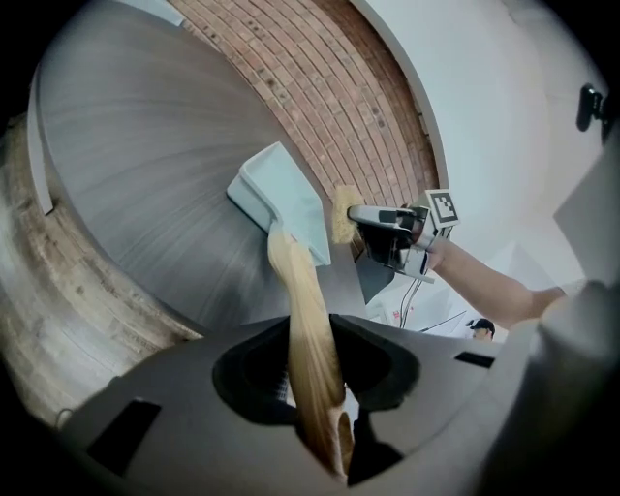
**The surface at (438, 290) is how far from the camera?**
108.3 centimetres

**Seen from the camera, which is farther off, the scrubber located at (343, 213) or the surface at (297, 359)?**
the scrubber located at (343, 213)

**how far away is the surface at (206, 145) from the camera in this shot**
12.0 centimetres

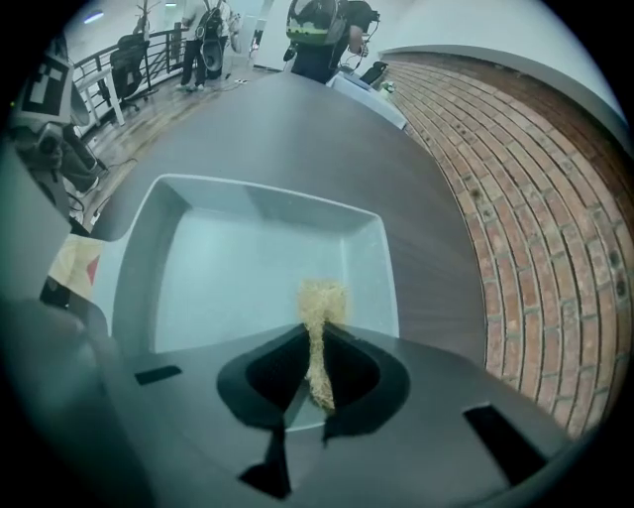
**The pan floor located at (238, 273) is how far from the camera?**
11.2 centimetres

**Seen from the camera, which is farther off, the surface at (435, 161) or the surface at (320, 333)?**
the surface at (435, 161)

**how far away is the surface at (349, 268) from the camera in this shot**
15.0 centimetres

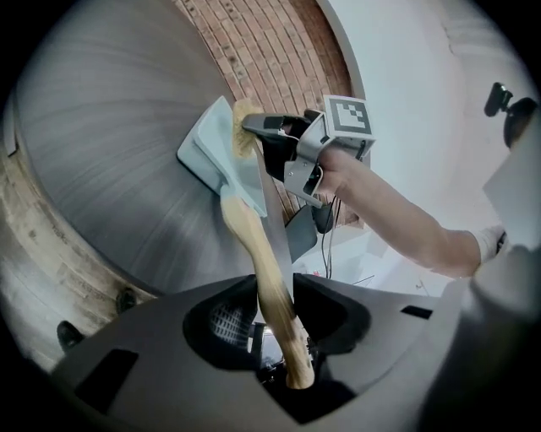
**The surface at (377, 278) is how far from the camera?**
169.4 centimetres

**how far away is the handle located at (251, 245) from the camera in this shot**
9.5 centimetres

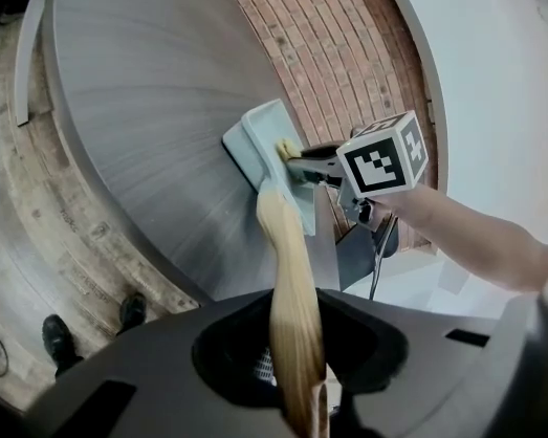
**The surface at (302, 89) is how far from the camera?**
59.0 centimetres

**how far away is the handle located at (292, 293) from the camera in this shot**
8.3 centimetres

